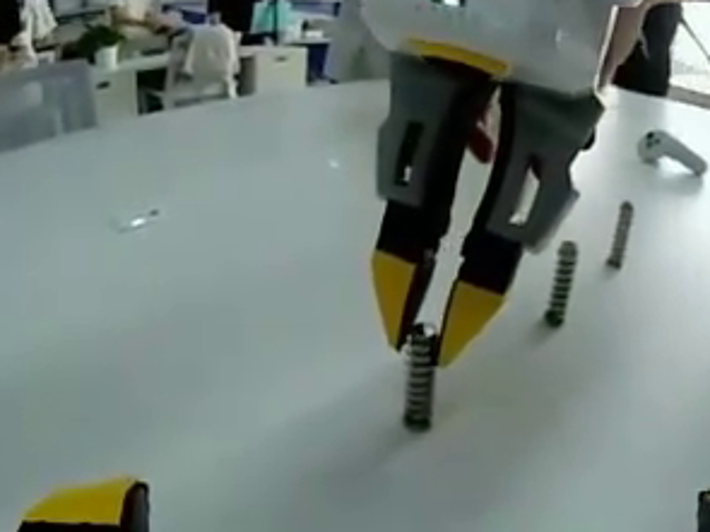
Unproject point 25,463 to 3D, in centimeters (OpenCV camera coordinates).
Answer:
(-17.7, 10.1, 21.2)

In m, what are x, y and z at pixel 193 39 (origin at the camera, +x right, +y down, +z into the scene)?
(-0.900, -1.189, 2.453)

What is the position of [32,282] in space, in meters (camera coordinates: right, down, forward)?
(-0.280, 0.015, 0.376)

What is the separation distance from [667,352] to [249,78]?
2915 mm

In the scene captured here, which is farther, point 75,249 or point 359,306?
point 75,249

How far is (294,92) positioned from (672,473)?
1.182 meters

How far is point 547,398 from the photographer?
0.850ft

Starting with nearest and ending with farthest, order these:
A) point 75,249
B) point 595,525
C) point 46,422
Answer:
point 595,525 → point 46,422 → point 75,249

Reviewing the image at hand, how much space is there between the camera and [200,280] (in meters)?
0.382

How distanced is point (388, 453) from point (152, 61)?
2.739 metres

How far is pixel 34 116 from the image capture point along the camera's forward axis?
2.824 ft

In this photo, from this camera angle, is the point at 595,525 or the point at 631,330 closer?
the point at 595,525

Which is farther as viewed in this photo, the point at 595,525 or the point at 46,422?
the point at 46,422

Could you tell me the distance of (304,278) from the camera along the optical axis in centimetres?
38.5

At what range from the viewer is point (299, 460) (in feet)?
0.749

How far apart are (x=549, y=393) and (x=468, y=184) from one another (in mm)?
358

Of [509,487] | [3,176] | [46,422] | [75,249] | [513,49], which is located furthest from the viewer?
[3,176]

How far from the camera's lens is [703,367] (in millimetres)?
267

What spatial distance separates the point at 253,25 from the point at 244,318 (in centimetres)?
364.5

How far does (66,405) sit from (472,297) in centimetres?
23.3

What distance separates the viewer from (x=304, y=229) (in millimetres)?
462

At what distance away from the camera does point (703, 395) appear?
245 mm

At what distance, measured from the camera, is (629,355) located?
286 mm
